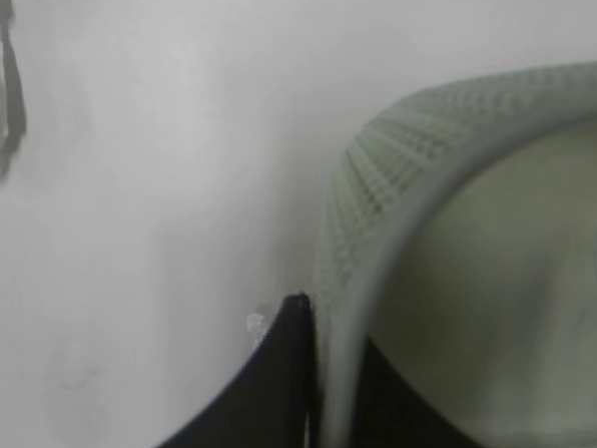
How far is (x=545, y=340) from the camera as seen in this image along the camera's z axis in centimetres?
16.8

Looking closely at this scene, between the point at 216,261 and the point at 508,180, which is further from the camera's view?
the point at 216,261

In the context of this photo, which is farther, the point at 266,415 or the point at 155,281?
the point at 155,281

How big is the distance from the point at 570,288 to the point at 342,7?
130 mm

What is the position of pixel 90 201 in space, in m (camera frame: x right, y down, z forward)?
(-0.083, -0.009, 0.199)

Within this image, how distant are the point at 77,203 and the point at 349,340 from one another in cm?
14.6

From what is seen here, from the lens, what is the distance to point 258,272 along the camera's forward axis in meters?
0.211

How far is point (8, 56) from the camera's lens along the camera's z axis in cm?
18.2

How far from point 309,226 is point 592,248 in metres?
0.102

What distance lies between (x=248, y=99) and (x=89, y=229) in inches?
3.27

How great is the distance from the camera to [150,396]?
223 millimetres

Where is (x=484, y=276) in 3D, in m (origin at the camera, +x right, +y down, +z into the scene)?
(0.061, 0.017, 0.162)

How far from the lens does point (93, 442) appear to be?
0.227m

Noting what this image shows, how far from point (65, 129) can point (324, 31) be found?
0.351 ft

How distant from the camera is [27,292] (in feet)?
0.680

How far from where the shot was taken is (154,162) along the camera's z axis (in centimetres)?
19.7

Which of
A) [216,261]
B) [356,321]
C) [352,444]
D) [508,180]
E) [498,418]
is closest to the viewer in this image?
[352,444]

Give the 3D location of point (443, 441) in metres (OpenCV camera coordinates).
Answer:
(0.019, 0.028, 0.066)

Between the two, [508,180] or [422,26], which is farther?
[422,26]

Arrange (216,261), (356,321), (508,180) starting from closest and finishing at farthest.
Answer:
(356,321) < (508,180) < (216,261)

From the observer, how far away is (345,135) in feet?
0.652

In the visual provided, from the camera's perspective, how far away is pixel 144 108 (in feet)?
0.629
